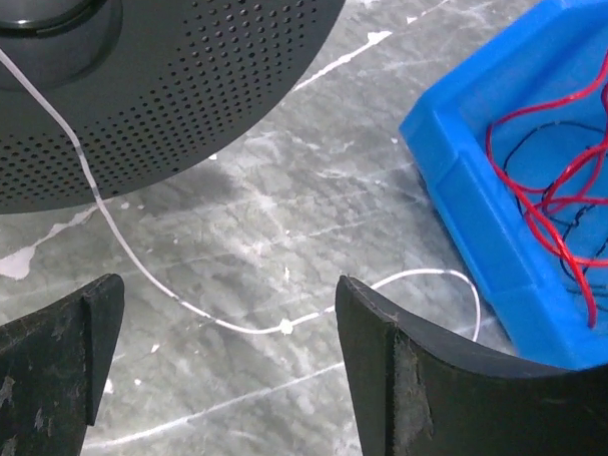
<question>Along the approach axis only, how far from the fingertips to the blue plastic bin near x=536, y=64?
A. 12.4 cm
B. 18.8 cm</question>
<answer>A</answer>
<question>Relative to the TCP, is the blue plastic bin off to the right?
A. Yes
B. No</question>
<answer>A</answer>
